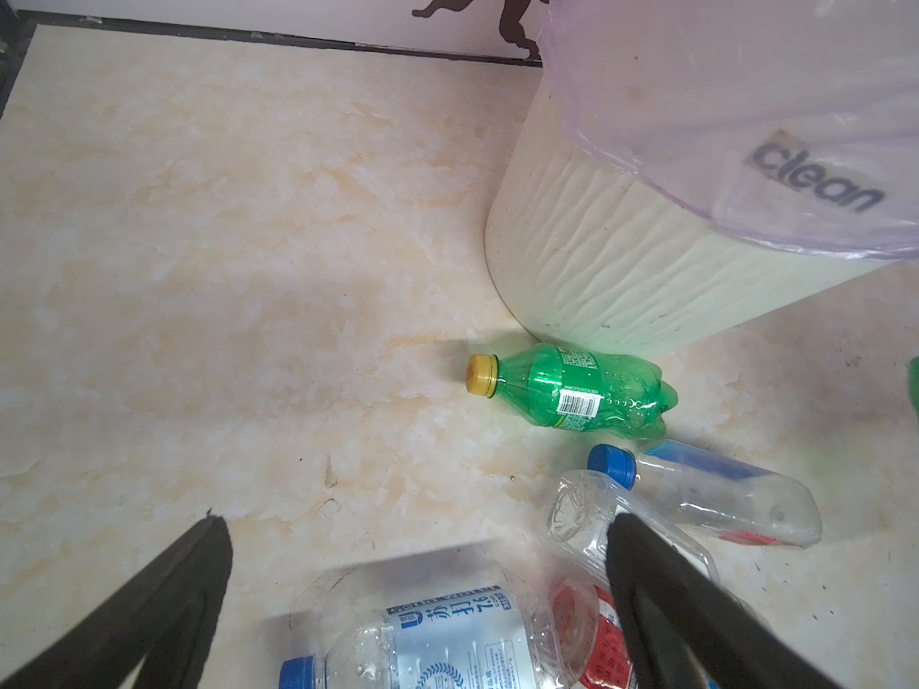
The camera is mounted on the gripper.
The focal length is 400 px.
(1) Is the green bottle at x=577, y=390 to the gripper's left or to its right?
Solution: Right.
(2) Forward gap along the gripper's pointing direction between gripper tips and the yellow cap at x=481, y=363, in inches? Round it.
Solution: 8in.
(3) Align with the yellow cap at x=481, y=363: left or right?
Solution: Right.
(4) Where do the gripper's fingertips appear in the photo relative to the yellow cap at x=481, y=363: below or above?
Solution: Below.
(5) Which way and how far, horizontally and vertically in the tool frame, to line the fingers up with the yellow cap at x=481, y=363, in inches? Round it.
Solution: Right: 2in; down: 3in.
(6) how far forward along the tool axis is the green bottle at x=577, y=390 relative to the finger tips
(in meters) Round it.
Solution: 0.18m.
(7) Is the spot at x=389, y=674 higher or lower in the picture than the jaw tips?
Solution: Lower.
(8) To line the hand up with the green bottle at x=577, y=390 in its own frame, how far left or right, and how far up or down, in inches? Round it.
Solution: Right: 5in; down: 4in.
